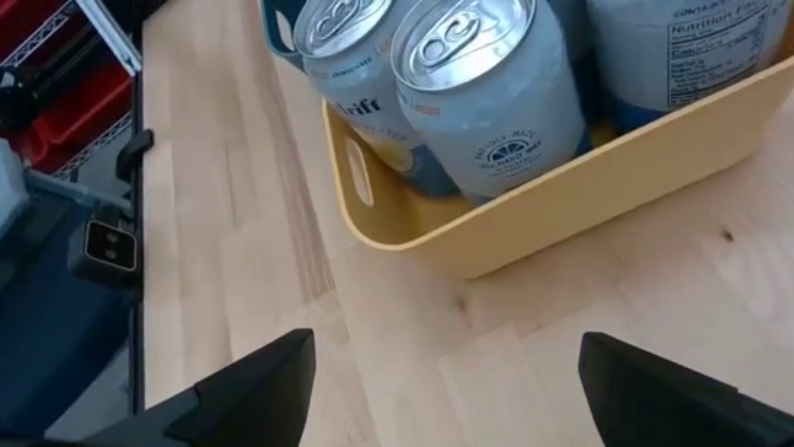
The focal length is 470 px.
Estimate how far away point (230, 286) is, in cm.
36.3
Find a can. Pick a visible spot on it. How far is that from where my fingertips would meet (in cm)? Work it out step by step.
Where the fingertips would meet: at (449, 344), depth ≈ 10.9 cm
Can: at (479, 55), depth ≈ 15.7 cm
Forward = object depth - fingertip depth = 15.7 - 10.9 = 4.8 cm
Right of the fingertips ≈ 1.5 cm
Down from the fingertips ≈ -8.8 cm
Distance = √(forward² + right² + down²) = √(4.8² + 1.5² + (-8.8)²) = 10.1 cm
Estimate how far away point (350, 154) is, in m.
0.254
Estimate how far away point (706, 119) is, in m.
0.168
